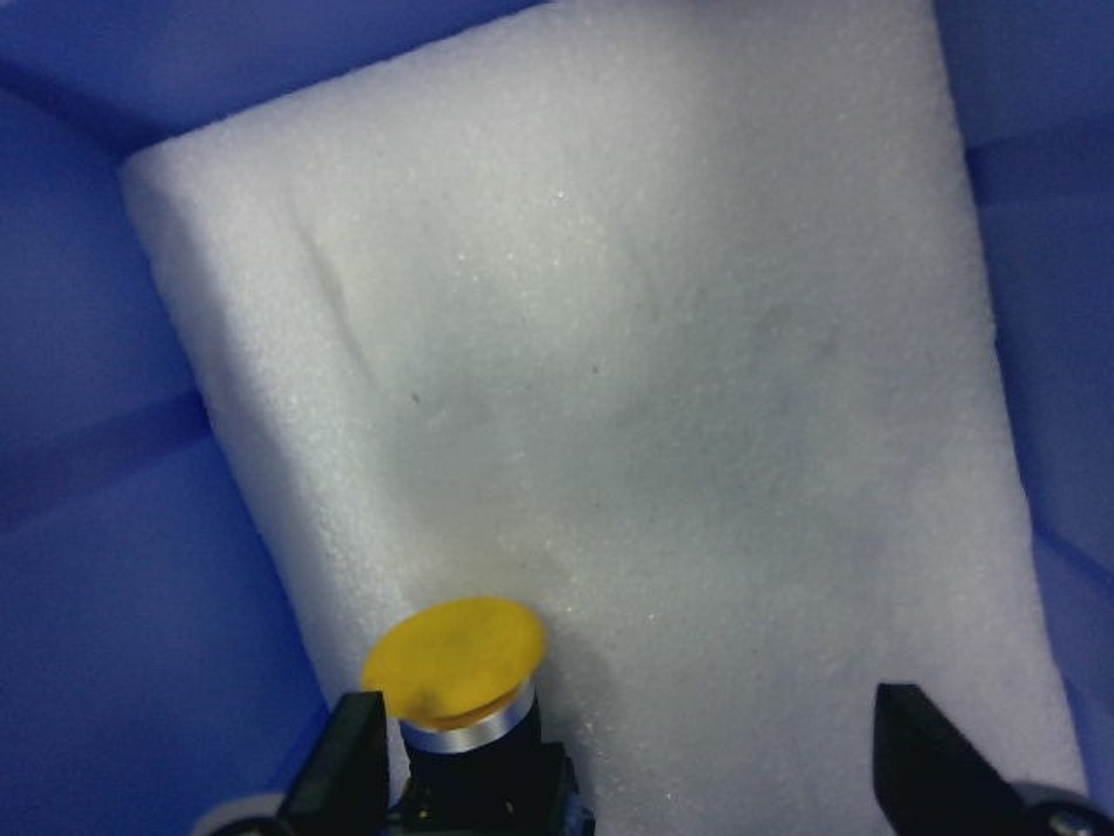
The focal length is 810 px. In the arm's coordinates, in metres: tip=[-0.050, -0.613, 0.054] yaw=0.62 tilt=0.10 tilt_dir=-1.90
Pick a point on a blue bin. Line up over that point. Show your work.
Blue bin: at (161, 697)
Where the gripper would land: (625, 648)
Gap right in the picture ≈ -0.087 m
Gap up in the picture ≈ 0.008 m, after correcting for the viewing angle (in raw pixels, the point is below the landing spot)
Picture right, in the arm's axes = (cos(yaw), sin(yaw)) = (cos(0.62), sin(0.62)) = (0.814, 0.581)
Picture up, in the arm's axes = (-sin(yaw), cos(yaw)) = (-0.581, 0.814)
Move = gap right × picture right + gap up × picture up = -0.087 × (0.814, 0.581) + 0.008 × (-0.581, 0.814) = (-0.075, -0.044) m
Goal = tip + move = (-0.050, -0.613) + (-0.075, -0.044) = (-0.125, -0.657) m
Distance to move = √((-0.075)² + (-0.044)²) = 0.087 m
Lined up before the move (within 0.02 m)? 0.087 ≥ 0.02, so no
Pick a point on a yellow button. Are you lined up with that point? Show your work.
Yellow button: at (455, 662)
Where the gripper would land: (625, 648)
Gap right in the picture ≈ -0.035 m
Gap up in the picture ≈ 0.006 m
Picture right, in the arm's axes = (cos(yaw), sin(yaw)) = (cos(0.62), sin(0.62)) = (0.814, 0.581)
Picture up, in the arm's axes = (-sin(yaw), cos(yaw)) = (-0.581, 0.814)
Move = gap right × picture right + gap up × picture up = -0.035 × (0.814, 0.581) + 0.006 × (-0.581, 0.814) = (-0.032, -0.015) m
Goal = tip + move = (-0.050, -0.613) + (-0.032, -0.015) = (-0.082, -0.628) m
Distance to move = √((-0.032)² + (-0.015)²) = 0.035 m
Lined up (within 0.02 m)? 0.035 ≥ 0.02, so no
